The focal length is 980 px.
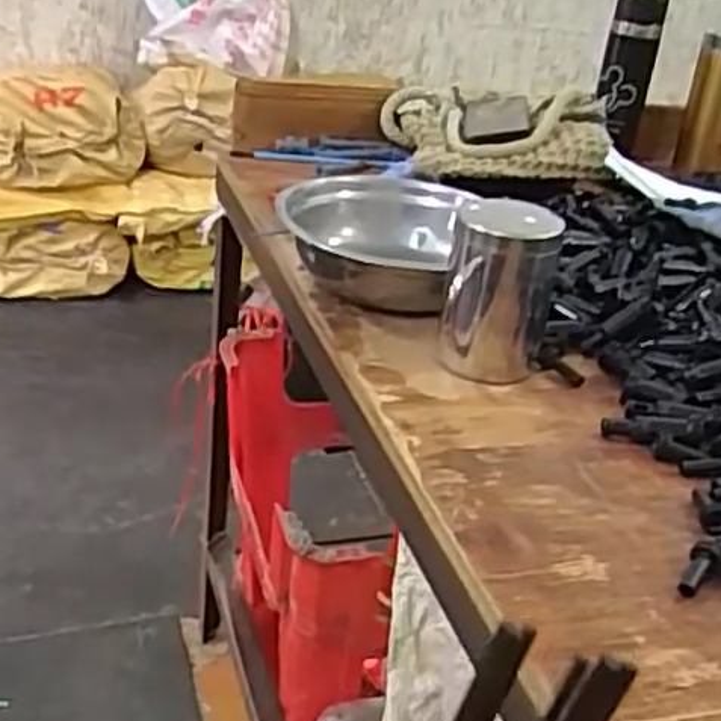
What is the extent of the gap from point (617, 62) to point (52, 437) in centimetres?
121.8

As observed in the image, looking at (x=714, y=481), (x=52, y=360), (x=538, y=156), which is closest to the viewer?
(x=714, y=481)

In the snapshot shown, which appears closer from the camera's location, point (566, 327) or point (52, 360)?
point (566, 327)

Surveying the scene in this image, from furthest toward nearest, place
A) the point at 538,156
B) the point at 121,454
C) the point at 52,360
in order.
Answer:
the point at 52,360
the point at 121,454
the point at 538,156

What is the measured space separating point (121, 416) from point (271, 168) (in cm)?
94.9

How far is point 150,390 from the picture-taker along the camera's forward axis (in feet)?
6.547

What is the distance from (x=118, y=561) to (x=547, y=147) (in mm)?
954

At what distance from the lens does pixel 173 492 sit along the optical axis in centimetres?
173.2

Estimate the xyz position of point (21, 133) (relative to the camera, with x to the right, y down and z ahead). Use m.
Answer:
(-0.742, -0.498, 2.146)

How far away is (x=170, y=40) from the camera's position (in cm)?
235.3

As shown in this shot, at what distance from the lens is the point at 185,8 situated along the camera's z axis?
7.850 ft

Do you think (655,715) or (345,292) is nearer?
(655,715)

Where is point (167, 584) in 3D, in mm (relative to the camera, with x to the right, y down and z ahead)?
(-299, 345, 1517)

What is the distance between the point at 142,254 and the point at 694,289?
1.726 m

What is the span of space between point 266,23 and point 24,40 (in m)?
0.683

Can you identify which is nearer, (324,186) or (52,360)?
(324,186)

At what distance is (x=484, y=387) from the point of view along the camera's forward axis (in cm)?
71.9

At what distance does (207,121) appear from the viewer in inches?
87.50

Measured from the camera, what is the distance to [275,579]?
3.396ft

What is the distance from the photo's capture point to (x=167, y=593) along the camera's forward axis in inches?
59.10

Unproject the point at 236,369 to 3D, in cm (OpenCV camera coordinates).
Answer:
(-14.3, 1.0, 113.4)

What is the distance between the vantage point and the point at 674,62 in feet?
8.820

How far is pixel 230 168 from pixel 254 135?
86 mm
